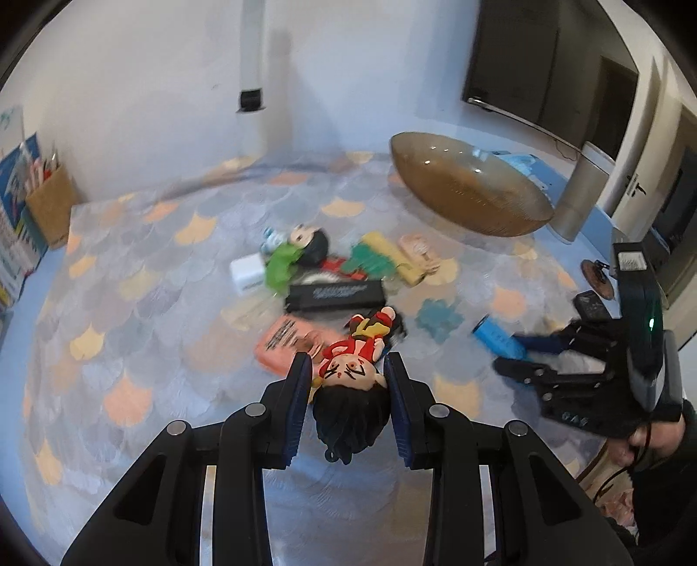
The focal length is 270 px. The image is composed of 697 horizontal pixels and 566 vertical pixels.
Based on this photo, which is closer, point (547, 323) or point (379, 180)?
point (547, 323)

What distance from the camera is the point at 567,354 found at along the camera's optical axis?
8.69 inches

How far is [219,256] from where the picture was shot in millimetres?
262

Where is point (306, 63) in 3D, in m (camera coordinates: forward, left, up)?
(0.306, 0.062, 0.361)

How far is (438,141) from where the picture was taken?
37.5 centimetres

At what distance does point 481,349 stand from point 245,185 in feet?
1.127

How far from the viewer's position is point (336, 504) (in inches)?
5.25

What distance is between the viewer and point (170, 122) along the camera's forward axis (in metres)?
0.295

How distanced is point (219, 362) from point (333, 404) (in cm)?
13.3

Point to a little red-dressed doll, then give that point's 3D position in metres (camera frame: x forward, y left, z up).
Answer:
[353, 375], at (0.109, -0.003, -0.035)

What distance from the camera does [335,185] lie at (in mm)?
366

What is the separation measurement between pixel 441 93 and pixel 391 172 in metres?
0.228

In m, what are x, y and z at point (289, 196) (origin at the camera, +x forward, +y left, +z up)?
(0.317, 0.070, 0.119)

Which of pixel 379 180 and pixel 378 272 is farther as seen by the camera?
pixel 379 180

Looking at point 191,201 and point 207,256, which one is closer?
point 207,256

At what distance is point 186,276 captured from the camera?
24.1 cm

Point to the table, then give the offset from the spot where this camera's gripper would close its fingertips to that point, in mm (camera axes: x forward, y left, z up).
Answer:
[131,348], offset (50, 194, -18)

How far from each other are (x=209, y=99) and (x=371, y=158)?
291mm

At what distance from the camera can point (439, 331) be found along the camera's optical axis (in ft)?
0.758
